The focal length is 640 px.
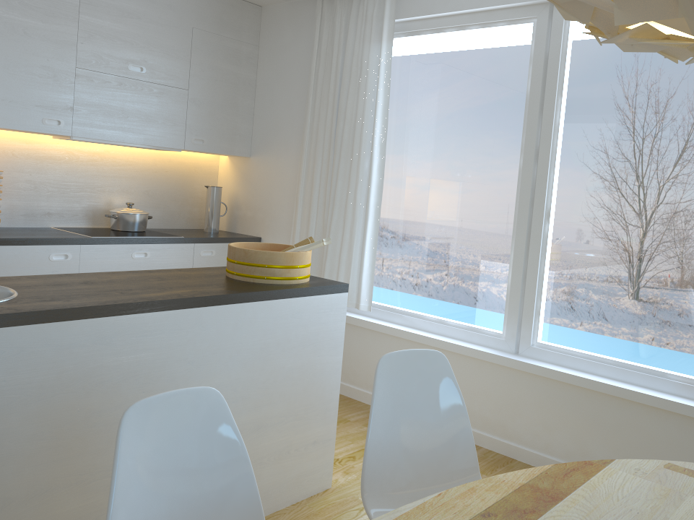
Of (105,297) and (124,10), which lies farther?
(124,10)

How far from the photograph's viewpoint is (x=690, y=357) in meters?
3.00

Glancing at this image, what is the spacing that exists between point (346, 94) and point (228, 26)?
3.77 feet

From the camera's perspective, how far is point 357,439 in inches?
142

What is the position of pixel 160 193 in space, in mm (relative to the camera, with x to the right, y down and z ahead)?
(-1408, -500, 4821)

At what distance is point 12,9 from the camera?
3513mm

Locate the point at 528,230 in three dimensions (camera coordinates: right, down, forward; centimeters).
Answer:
(100, -17, 351)

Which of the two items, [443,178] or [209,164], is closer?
[443,178]

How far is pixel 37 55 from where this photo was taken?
12.0 ft

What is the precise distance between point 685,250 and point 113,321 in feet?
8.29

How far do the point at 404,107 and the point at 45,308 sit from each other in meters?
2.72

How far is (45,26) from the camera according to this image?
3653 mm

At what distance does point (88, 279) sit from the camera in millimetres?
2450

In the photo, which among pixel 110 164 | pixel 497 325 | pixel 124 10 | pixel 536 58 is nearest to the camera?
pixel 536 58

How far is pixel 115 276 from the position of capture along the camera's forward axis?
2566mm

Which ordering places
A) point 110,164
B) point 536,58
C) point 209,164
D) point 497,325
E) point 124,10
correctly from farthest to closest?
point 209,164 → point 110,164 → point 124,10 → point 497,325 → point 536,58

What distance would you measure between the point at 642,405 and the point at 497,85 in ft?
6.08

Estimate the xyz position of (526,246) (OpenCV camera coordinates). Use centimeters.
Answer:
(99, -7, 351)

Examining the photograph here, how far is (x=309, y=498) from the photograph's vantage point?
2894mm

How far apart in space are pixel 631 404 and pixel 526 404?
1.79ft

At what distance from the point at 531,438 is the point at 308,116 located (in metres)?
2.49

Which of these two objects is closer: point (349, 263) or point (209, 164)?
point (349, 263)

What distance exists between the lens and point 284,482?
2775 millimetres
